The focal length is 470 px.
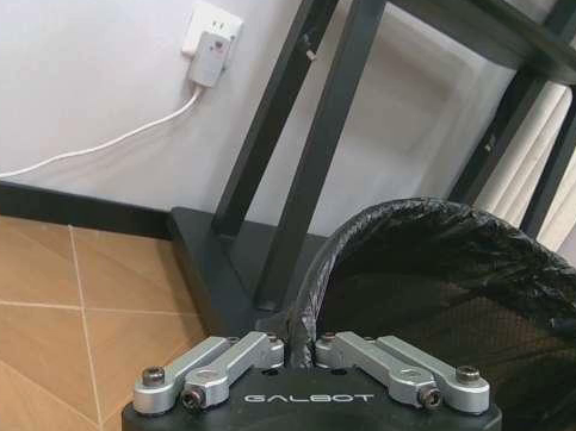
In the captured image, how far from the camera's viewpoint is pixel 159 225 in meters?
0.90

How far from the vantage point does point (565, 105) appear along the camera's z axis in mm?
1053

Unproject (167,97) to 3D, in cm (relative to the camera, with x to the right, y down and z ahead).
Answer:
(-20.6, -20.3, 79.9)

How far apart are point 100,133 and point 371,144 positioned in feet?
1.87

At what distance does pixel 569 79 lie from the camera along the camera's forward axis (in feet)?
2.80

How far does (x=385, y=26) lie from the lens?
0.92 m

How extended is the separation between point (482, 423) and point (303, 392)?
0.05 metres

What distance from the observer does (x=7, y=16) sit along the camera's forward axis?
0.65 m

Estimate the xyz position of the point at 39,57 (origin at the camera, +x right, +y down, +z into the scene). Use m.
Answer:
(-0.371, -0.237, 0.688)

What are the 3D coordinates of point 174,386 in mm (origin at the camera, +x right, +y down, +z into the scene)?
(-32, 49, 133)

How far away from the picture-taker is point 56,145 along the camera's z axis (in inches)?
29.89

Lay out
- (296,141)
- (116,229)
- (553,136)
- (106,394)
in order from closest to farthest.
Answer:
(106,394) < (116,229) < (296,141) < (553,136)

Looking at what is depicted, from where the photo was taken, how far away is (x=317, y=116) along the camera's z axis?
24.79 inches

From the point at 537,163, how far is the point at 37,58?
1033mm

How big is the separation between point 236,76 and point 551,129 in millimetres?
718

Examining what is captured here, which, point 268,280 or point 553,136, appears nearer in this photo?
point 268,280

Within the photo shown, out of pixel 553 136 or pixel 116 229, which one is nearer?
pixel 116 229

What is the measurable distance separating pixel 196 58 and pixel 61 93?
21.9 cm

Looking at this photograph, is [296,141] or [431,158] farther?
[431,158]

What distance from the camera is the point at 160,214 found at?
0.90m

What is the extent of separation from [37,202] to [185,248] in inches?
10.64

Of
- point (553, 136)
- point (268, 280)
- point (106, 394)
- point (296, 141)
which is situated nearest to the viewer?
point (106, 394)

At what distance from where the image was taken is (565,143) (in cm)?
88.1
